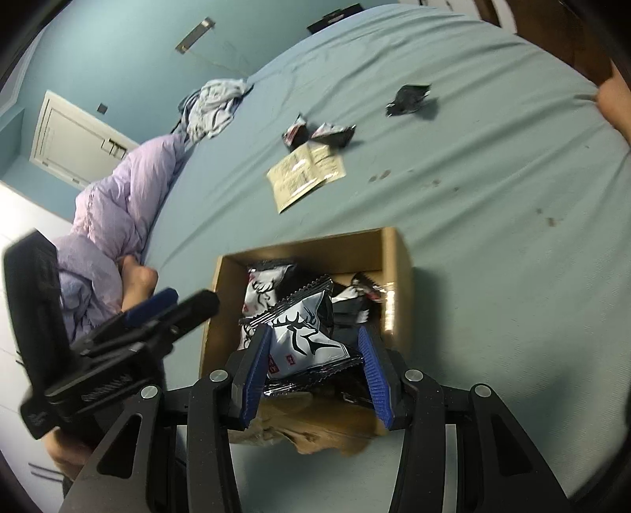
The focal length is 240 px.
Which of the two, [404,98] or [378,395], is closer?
[378,395]

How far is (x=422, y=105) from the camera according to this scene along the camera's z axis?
0.25 m

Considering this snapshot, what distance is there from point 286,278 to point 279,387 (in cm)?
9.4

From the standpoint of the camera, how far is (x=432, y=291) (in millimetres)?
187

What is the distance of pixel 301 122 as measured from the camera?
13.40 inches

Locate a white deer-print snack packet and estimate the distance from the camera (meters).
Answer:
[305,331], 0.121 meters

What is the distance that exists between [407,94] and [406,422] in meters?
0.33

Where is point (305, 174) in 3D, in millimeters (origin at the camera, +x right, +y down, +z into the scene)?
(-13, -119, 306)

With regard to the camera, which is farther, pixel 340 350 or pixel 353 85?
pixel 353 85

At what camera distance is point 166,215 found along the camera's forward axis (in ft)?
2.10

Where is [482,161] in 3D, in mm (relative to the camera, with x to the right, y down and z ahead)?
(165, -103, 186)

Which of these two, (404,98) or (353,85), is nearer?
(404,98)

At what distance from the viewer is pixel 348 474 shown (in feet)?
0.54

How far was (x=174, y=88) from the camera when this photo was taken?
49.84 inches

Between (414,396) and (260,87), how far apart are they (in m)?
0.85

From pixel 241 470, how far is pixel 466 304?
1.011ft

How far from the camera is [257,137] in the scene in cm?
46.7

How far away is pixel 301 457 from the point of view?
193 millimetres
